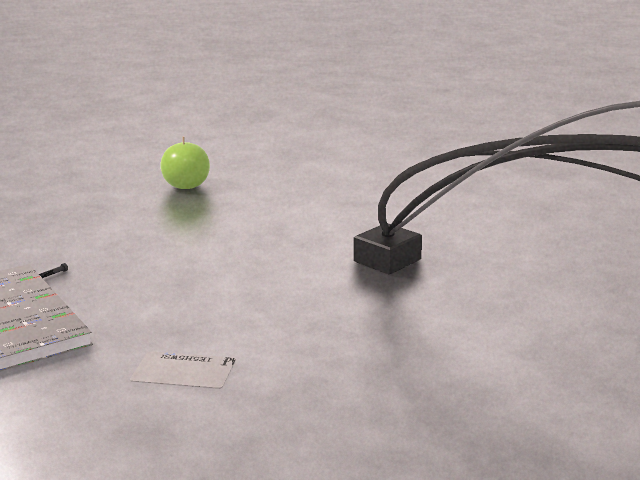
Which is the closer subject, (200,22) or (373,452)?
(373,452)

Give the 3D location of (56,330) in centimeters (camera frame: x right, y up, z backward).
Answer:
(-25.2, -8.7, -96.3)

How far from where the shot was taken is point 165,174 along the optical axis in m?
1.34

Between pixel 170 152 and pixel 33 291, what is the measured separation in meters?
0.35

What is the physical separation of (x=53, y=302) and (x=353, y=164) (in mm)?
564

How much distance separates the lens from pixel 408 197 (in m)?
1.32

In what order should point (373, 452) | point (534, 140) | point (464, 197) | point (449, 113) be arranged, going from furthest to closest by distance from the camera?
point (449, 113)
point (464, 197)
point (534, 140)
point (373, 452)

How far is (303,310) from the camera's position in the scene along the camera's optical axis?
1.03 meters

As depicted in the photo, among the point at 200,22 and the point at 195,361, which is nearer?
the point at 195,361

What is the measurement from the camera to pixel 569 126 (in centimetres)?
161.3

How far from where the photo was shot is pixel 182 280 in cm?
109.6

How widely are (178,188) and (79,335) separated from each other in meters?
0.44

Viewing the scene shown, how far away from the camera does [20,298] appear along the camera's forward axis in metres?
1.03

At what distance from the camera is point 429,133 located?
5.204 feet

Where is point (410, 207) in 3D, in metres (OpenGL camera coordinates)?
(0.096, 0.034, -1.065)

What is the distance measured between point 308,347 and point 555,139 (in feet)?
0.98

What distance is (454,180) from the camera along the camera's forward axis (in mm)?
1008
